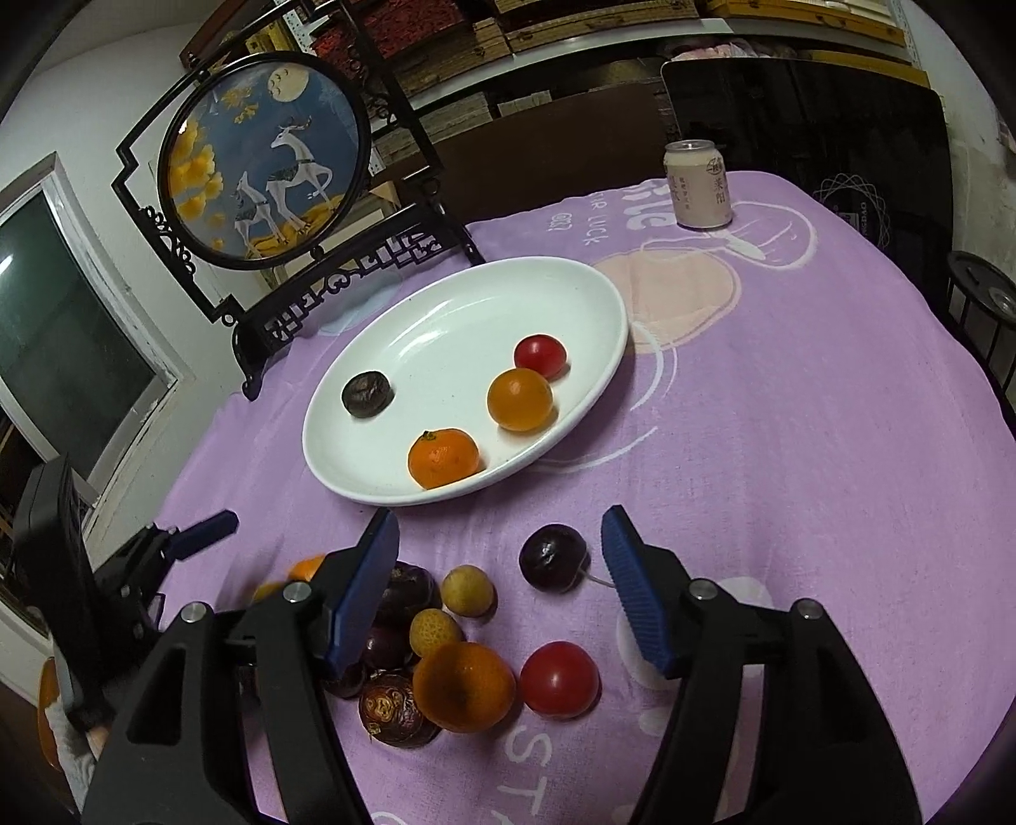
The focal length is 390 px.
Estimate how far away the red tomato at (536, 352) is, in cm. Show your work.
Real size ≈ 3.4 cm
Edge pixels: (517, 344), (566, 365)
Apparent size = sqrt((566 - 517)^2 + (365 - 344)^2) = 53 px
Depth = focal length * real size / apparent size = 390 * 3.4 / 53 = 25.0 cm
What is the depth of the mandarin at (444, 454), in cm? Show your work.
Real size ≈ 4.0 cm
Edge pixels: (408, 467), (476, 444)
Apparent size = sqrt((476 - 408)^2 + (467 - 444)^2) = 72 px
Depth = focal length * real size / apparent size = 390 * 4.0 / 72 = 21.7 cm
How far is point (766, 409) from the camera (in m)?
0.177
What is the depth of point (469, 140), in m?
0.926
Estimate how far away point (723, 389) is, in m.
0.198
